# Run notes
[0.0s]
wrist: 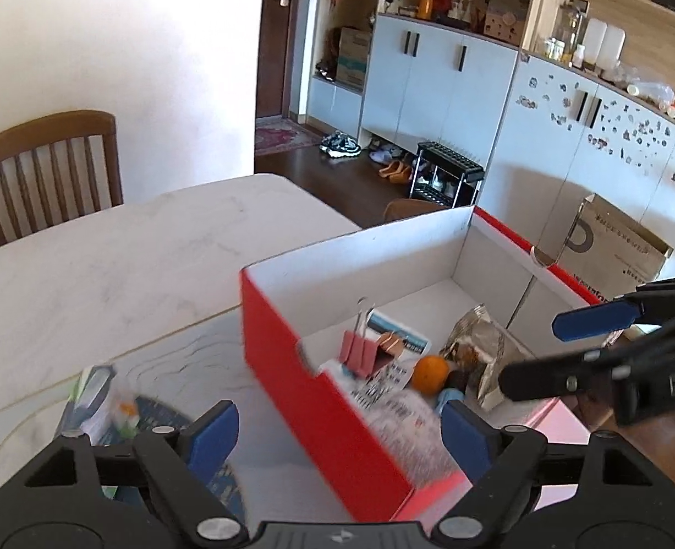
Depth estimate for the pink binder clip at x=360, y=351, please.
Maybe 35.7 centimeters.
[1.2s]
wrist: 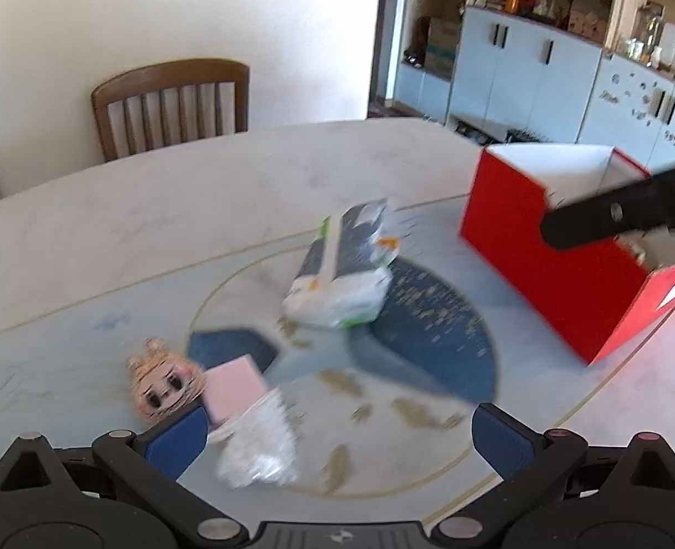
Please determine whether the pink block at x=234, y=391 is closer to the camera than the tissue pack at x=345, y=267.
yep
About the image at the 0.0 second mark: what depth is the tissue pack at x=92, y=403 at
24.4 centimeters or so.
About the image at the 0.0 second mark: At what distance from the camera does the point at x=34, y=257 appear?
The point at x=34, y=257 sits about 45.6 centimeters away.
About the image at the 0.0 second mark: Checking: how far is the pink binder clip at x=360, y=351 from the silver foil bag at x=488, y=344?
Roughly 12.4 centimeters.
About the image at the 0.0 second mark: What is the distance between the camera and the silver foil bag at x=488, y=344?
Approximately 36.8 centimeters.
